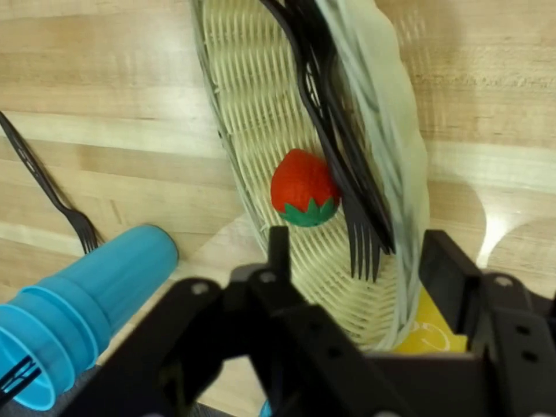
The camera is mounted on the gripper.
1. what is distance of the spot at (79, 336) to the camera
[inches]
About 11.3 inches.
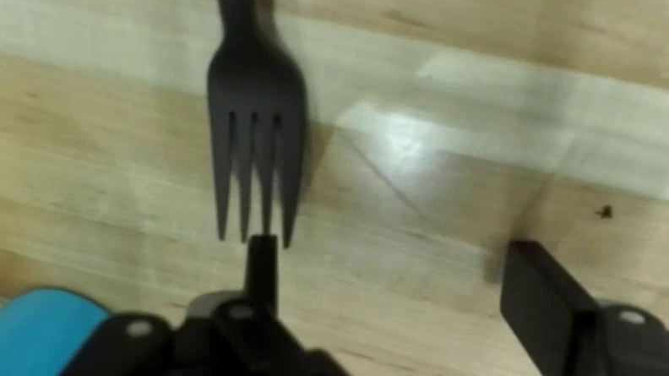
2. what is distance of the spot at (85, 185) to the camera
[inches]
About 7.4 inches.
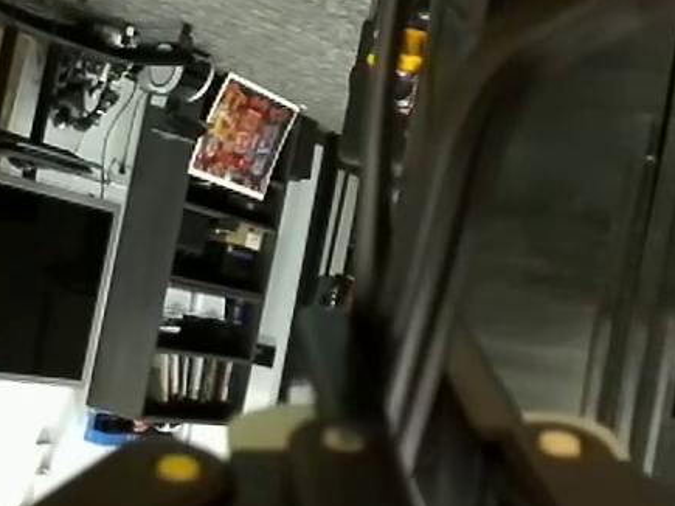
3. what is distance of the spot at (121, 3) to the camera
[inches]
About 160.1 inches.
